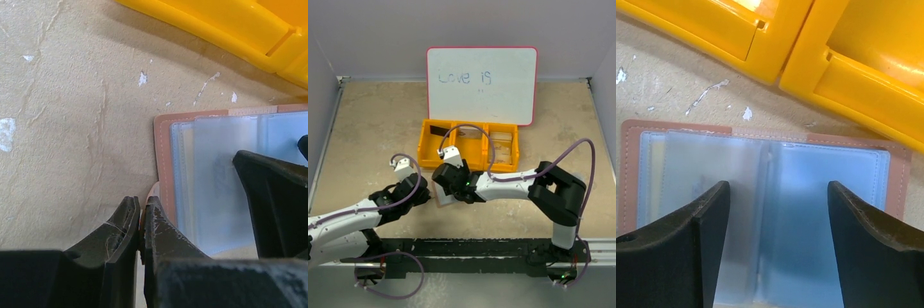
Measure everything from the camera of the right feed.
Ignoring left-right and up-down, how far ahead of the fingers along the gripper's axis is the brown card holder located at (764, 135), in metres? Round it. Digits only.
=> 0.03
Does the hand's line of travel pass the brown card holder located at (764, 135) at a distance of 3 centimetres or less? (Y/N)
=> Y
